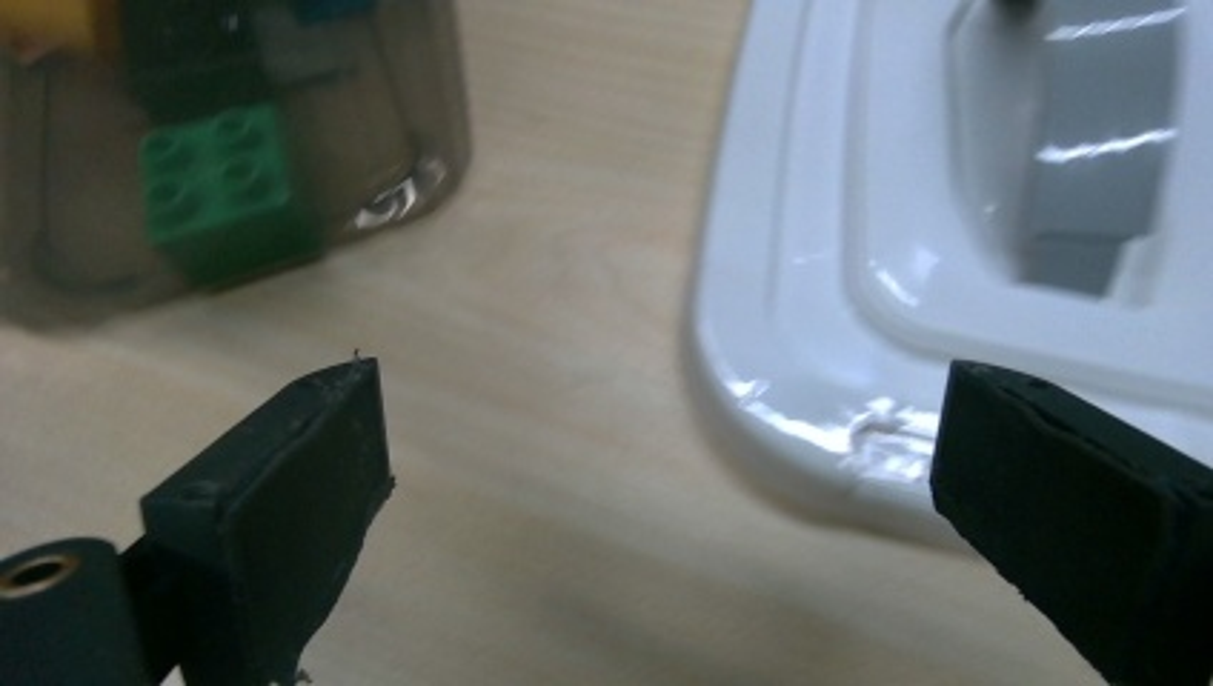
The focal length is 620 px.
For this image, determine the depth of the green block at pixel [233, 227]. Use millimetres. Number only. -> 141
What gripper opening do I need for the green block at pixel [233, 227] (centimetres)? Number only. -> 3.3
